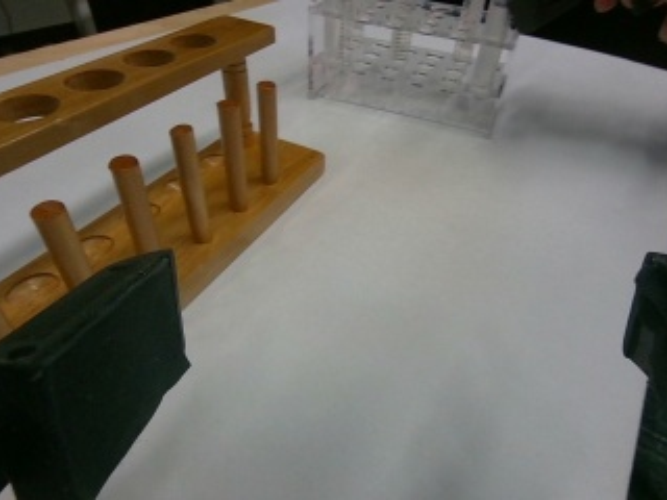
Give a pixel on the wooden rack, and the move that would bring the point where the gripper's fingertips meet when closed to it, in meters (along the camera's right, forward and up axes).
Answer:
(221, 209), offset (-0.075, 0.130, 0.029)

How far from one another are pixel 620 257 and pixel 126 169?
0.249 meters

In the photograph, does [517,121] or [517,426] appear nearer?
[517,426]

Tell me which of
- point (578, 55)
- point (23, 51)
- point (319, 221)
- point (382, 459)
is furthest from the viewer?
point (23, 51)

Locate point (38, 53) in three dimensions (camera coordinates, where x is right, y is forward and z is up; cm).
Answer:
(-30.3, 48.2, 20.3)

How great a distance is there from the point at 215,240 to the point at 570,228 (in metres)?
0.203

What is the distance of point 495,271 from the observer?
234 mm

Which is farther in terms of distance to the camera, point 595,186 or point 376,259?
point 595,186

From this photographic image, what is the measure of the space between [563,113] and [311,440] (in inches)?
14.05

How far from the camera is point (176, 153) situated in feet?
0.621

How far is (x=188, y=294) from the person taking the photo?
0.691 feet

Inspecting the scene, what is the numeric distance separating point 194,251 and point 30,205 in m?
0.120

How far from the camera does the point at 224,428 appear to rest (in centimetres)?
17.0

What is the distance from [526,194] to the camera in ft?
0.947

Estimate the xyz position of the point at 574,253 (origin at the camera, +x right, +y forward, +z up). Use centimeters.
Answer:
(13.6, 24.6, -0.2)

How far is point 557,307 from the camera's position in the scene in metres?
0.216

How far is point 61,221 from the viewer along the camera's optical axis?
0.147m

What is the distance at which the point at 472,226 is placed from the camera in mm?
263
